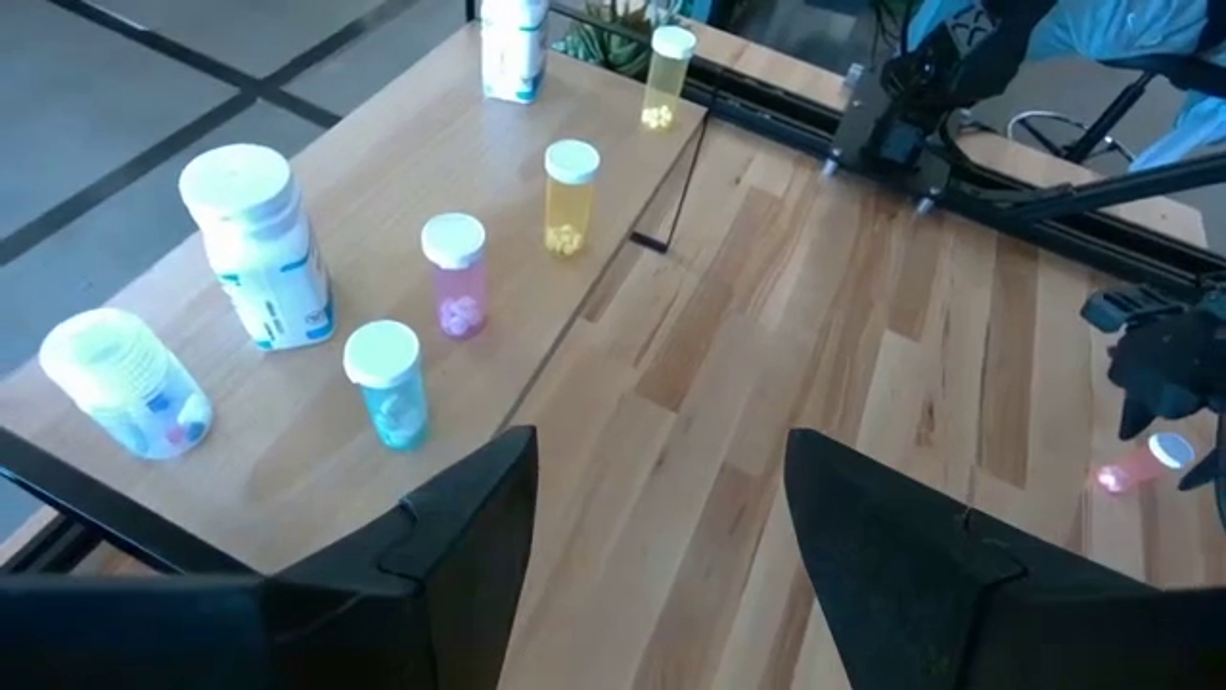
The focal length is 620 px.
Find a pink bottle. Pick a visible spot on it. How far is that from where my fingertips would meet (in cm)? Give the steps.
Where the fingertips would meet: at (674, 458), depth ≈ 11.0 cm
Pink bottle: at (453, 232), depth ≈ 26.7 cm
Forward = object depth - fingertip depth = 26.7 - 11.0 = 15.7 cm
Right of the fingertips ≈ -8.1 cm
Down from the fingertips ≈ -7.0 cm
Total distance = sqrt(forward^2 + right^2 + down^2) = sqrt(15.7^2 + (-8.1)^2 + (-7.0)^2) = 19.0 cm
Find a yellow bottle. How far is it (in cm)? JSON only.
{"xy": [571, 156], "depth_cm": 30.8}
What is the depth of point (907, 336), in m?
0.550
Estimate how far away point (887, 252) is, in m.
0.610
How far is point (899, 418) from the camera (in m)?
0.498
